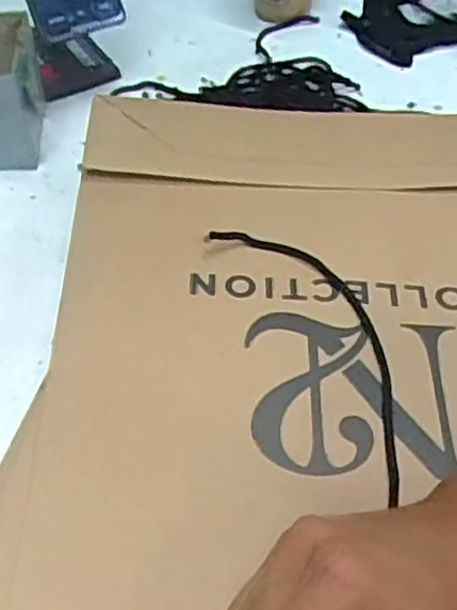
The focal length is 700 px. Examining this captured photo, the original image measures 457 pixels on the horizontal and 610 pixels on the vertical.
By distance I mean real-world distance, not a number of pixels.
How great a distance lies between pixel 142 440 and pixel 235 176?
0.194 m

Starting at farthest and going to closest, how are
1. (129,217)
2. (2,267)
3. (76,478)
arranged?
1. (2,267)
2. (129,217)
3. (76,478)

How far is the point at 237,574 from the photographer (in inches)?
12.46

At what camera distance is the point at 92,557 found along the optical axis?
12.73 inches

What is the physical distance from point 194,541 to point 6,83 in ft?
1.217

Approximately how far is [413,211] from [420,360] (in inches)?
4.38

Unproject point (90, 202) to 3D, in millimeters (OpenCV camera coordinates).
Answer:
(-89, -65, 453)

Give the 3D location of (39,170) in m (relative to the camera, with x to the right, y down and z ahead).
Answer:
(-0.156, -0.110, 0.585)

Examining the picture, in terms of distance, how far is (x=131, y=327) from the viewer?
39.7 centimetres

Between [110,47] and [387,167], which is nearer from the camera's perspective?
[387,167]

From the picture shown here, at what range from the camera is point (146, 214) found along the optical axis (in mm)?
449

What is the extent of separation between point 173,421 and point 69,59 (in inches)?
17.59

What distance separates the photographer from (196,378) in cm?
38.1

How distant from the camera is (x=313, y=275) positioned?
1.378ft

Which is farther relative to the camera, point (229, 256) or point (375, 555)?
point (229, 256)

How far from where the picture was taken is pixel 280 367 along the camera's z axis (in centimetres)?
38.2

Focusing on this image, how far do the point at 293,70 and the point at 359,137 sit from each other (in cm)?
20.0

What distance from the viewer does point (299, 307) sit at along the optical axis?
16.03 inches

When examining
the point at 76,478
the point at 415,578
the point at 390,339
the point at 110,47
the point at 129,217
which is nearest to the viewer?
the point at 415,578

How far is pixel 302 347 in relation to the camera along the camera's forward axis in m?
0.388

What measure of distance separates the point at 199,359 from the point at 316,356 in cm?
6.5

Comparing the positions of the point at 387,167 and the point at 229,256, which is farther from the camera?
the point at 387,167

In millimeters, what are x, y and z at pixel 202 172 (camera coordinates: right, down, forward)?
(-17, -85, 466)
